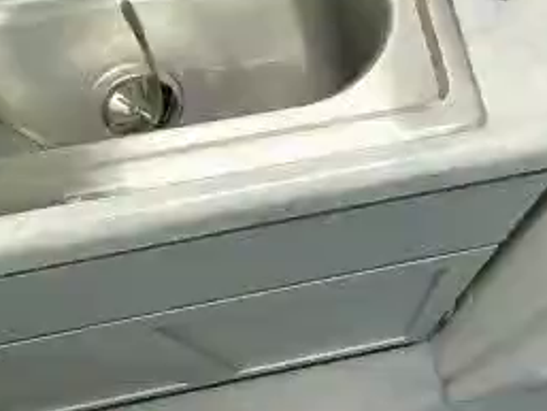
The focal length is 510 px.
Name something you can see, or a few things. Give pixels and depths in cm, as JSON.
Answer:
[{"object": "drain strainer", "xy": [135, 101], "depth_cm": 67.9}]

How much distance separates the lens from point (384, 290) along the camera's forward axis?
63.4 cm

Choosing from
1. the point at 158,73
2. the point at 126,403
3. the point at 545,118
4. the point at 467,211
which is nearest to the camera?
the point at 545,118

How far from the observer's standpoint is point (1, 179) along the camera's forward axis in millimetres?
391

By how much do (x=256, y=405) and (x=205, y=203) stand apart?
91.5cm

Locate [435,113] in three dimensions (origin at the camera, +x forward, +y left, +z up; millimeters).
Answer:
(366, -114, 64)

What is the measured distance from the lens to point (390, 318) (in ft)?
2.695

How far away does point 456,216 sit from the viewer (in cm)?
43.6

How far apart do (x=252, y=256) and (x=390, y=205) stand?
12.8 cm

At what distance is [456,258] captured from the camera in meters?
0.555

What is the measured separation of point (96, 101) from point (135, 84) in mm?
49

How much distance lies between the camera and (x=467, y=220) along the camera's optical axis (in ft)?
1.476

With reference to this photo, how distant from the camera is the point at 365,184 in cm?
36.3

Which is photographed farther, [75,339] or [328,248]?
[75,339]

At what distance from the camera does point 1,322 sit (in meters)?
0.493

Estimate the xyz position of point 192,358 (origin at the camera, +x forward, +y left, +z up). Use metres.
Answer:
(0.810, 0.130, -0.245)

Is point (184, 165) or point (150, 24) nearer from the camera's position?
point (184, 165)

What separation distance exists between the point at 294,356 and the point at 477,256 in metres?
0.523
